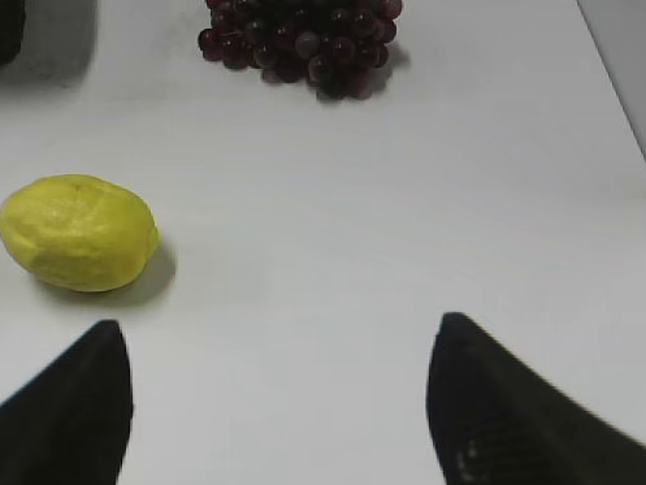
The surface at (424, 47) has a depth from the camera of 20.2 inches.
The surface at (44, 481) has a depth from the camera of 3.1 inches.
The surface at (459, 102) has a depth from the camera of 18.7 inches.
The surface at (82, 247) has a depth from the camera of 13.0 inches.
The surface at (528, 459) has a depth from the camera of 3.2 inches.
